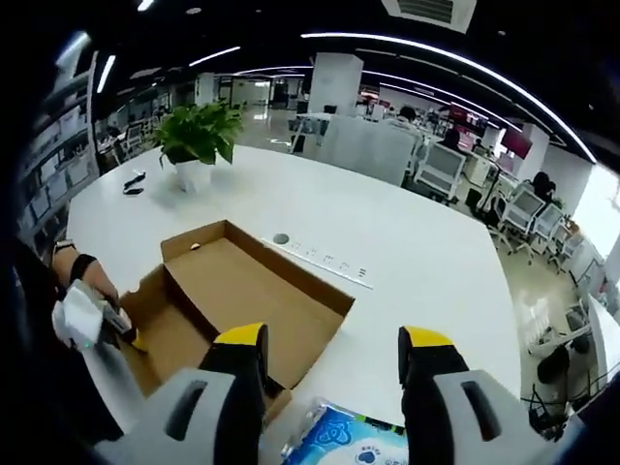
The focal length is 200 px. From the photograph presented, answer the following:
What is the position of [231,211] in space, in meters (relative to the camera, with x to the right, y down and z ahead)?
(-0.280, -0.076, 0.564)

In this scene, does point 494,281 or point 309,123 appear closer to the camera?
point 494,281

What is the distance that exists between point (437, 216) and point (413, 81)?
17.272 ft

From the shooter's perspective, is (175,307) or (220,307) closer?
(220,307)

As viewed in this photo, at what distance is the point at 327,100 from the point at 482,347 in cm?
566.4

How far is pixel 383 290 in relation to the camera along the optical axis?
16.49 inches

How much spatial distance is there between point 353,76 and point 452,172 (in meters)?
4.01

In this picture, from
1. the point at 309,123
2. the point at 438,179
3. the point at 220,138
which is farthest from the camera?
the point at 309,123

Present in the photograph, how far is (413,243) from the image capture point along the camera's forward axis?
22.05 inches

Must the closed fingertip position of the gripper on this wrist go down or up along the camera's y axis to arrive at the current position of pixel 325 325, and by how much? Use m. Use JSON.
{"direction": "down", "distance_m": 0.071}

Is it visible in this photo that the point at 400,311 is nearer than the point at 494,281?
Yes

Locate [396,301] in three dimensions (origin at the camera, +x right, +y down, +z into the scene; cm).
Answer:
(15.3, 13.7, 39.8)

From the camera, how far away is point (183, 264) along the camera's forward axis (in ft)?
0.94

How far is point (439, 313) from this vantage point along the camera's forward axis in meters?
0.38

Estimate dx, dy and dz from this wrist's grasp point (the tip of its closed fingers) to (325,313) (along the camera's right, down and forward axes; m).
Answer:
(-0.009, 0.061, 0.167)

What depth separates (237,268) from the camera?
32.5 centimetres

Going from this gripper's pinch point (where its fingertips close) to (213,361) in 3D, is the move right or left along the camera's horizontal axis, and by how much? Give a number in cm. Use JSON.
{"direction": "left", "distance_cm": 5.9}

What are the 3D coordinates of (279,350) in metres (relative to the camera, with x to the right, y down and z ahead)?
(-0.056, 0.140, 0.220)

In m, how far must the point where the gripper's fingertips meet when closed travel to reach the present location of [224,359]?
0.08

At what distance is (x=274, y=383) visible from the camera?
18.4 cm

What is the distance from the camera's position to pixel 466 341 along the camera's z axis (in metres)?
0.32

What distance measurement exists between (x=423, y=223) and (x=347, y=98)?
506.4cm

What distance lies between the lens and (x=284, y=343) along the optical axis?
9.09 inches

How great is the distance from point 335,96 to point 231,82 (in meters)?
3.49

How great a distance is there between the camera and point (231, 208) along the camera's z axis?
1.892 ft

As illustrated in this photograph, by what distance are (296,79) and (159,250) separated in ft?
19.86

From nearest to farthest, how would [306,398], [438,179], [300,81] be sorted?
[306,398] < [438,179] < [300,81]
